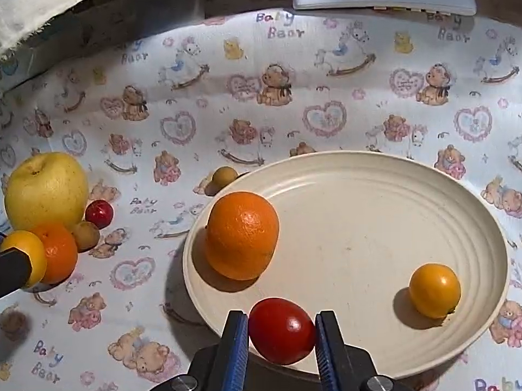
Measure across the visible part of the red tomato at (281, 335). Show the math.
True span: about 2.5 cm
Opposite edges: (281, 298), (281, 365)
Span in pixels = 365 - 298 = 67 px
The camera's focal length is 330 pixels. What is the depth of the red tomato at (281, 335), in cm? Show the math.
Depth = focal length * true span / span in pixels = 330 * 2.5 / 67 = 12.3 cm
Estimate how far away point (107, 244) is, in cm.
25.0
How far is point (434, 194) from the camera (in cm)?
22.4
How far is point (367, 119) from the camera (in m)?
0.260
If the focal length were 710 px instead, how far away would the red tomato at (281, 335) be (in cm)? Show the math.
Depth = focal length * true span / span in pixels = 710 * 2.5 / 67 = 26.5 cm
